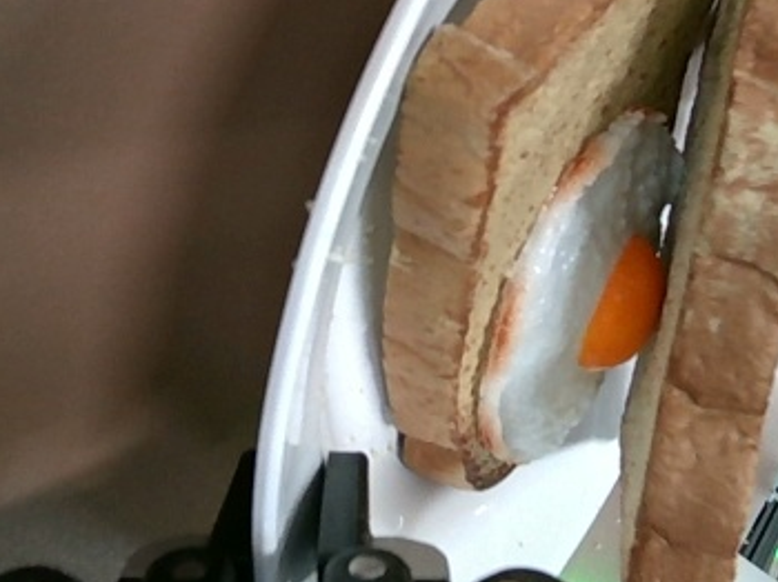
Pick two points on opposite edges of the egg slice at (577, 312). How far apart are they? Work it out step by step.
Real size ≈ 7.8 cm
Edges: (507, 459), (666, 129)
Size in the image = √((666 - 507)² + (459 - 129)²) = 366 px
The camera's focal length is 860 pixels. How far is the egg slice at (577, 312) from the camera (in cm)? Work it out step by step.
Distance = focal length · real size / size in the image = 860 · 7.8 / 366 = 18.3 cm
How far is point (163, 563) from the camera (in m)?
0.119
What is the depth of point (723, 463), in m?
0.158
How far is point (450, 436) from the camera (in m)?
0.161
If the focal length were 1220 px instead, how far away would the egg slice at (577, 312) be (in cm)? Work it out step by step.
Distance = focal length · real size / size in the image = 1220 · 7.8 / 366 = 26.0 cm
